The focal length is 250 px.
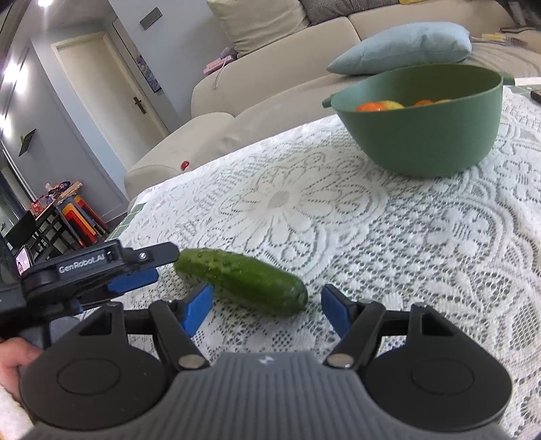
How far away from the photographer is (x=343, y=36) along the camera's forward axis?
2.946ft

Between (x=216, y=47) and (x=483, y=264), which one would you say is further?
(x=216, y=47)

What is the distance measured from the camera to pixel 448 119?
0.14 m

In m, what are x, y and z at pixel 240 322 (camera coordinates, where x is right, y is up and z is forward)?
(-0.020, -0.074, 0.189)

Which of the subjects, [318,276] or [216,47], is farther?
[216,47]

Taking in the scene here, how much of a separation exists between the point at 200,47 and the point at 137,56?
166.0 cm

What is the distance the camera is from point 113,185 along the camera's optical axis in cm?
211.5

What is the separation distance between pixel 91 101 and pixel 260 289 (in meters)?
2.82

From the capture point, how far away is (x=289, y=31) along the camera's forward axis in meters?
1.01

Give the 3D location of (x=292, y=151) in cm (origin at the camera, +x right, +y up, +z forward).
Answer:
(4.4, 12.9, 41.3)

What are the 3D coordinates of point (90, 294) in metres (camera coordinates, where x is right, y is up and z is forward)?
(-0.168, -0.063, 0.194)

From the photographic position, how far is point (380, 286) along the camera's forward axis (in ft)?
0.51

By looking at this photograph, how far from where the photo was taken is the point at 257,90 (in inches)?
45.23

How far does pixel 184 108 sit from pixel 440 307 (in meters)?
1.78

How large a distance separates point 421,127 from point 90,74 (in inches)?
121.02

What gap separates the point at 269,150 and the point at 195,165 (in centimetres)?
33.9

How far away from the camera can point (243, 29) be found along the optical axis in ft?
3.40

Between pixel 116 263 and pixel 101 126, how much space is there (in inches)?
104.13

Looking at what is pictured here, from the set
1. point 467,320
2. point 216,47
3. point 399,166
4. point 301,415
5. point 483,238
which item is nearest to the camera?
point 301,415

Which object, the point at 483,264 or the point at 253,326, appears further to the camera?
the point at 253,326

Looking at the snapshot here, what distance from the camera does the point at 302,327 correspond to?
6.35 inches

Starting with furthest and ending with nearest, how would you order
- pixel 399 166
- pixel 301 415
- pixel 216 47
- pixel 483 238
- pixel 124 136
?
pixel 124 136 > pixel 216 47 > pixel 399 166 > pixel 483 238 > pixel 301 415

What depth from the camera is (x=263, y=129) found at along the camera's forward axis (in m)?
0.64
